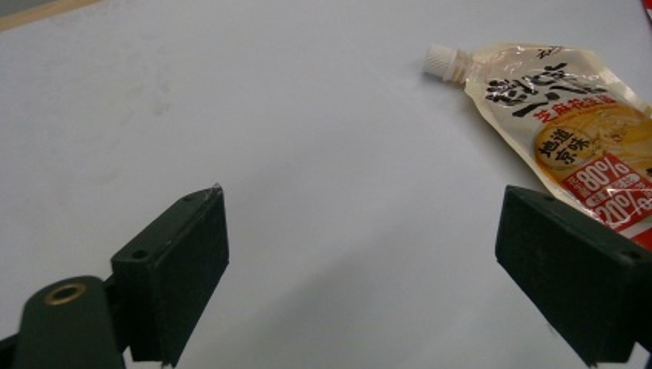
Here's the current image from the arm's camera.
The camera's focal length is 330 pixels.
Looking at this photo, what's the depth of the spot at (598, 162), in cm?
roughly 14.7 centimetres

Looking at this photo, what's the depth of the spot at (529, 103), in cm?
roughly 17.9 centimetres

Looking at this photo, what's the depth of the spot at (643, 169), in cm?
roughly 14.0 centimetres

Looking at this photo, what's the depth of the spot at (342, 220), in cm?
roughly 16.0 centimetres

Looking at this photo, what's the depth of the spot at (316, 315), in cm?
roughly 13.6 centimetres

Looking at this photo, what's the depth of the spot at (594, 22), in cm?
roughly 23.8 centimetres

